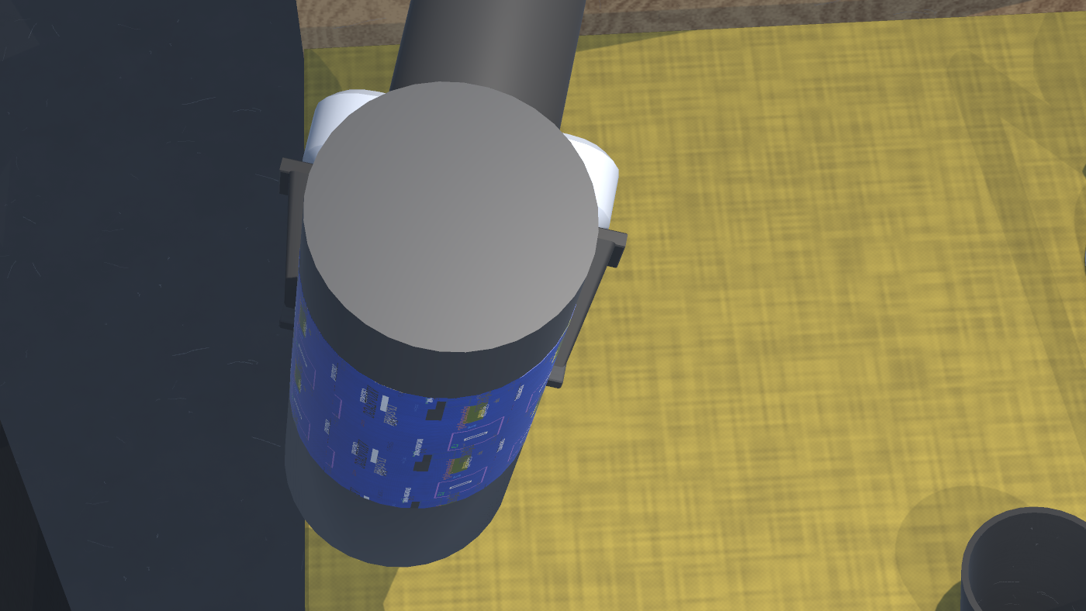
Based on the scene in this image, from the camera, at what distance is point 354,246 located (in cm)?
67.7

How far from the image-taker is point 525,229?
27.02 inches

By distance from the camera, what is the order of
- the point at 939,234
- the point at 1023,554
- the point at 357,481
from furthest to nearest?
the point at 939,234, the point at 1023,554, the point at 357,481

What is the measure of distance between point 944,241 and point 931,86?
105mm

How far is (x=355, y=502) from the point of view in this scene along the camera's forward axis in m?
0.819

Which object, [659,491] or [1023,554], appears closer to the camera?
[1023,554]

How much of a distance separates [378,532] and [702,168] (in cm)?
43.9

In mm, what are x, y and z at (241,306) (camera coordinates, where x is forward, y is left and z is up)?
(2072, 270, -1)

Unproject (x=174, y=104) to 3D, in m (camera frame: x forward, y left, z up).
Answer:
(2.208, 0.352, 0.192)

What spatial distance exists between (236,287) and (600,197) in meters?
1.273

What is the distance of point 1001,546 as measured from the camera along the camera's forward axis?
3.370ft

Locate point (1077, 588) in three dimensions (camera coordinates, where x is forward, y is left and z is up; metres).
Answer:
(1.033, -0.239, -0.127)

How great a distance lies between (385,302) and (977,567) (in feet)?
1.447

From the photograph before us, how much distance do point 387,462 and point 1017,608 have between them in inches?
16.22

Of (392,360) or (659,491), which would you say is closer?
(392,360)

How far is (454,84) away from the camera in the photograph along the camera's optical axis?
2.301 ft

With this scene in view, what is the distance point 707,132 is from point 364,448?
0.519 m

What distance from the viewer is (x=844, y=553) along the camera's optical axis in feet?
3.590

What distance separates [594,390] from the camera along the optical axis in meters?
1.147

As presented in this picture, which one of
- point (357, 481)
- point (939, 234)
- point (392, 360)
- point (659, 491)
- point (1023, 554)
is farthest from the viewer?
point (939, 234)

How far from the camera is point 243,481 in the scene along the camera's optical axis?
1.969 meters

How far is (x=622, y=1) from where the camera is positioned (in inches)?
55.04

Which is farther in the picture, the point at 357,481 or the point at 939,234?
the point at 939,234
